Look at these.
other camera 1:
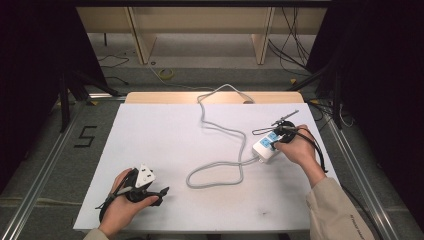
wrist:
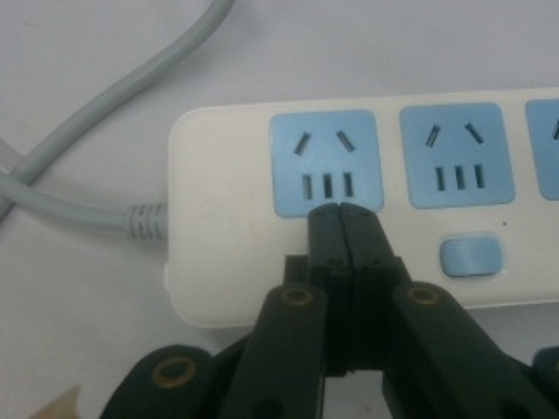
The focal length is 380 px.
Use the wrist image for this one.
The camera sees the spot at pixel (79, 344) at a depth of 142 millimetres.
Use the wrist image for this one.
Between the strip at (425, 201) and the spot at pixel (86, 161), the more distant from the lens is the spot at pixel (86, 161).
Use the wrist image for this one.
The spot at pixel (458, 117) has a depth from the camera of 120 millimetres.
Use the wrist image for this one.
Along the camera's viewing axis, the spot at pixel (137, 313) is 143 millimetres out.
